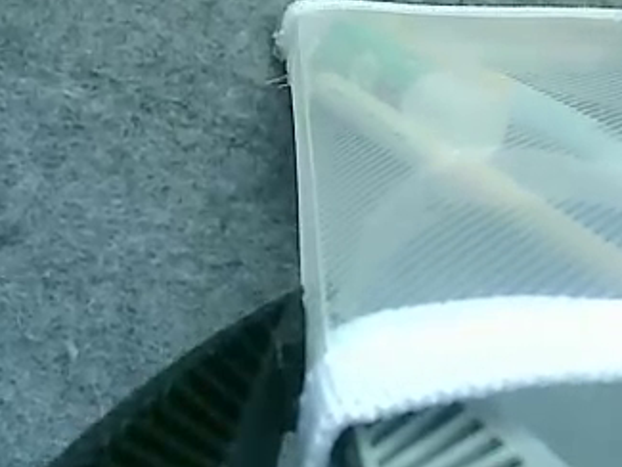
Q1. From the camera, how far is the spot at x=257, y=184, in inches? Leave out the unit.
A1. 11.3

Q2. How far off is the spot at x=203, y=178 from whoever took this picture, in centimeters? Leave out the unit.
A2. 28.7

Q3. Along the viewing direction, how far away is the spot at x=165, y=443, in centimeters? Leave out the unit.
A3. 10.6

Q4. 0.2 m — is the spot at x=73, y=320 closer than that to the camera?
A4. No

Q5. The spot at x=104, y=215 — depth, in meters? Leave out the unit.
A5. 0.286

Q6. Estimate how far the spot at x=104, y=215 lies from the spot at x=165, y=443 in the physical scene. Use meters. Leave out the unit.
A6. 0.190

